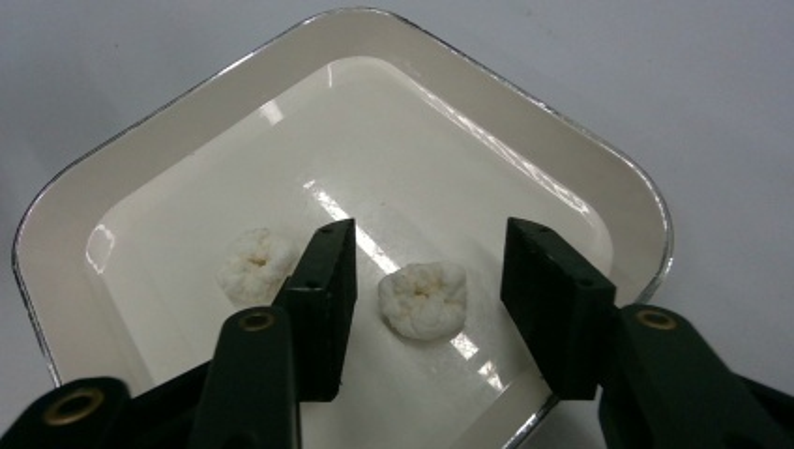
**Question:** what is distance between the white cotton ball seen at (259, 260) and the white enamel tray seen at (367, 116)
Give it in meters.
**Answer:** 0.070 metres

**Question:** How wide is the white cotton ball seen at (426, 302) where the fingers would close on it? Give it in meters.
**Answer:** 0.023 metres

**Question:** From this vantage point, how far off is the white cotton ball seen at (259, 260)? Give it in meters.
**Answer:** 0.117 metres

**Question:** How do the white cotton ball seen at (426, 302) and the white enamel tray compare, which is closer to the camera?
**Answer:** The white cotton ball

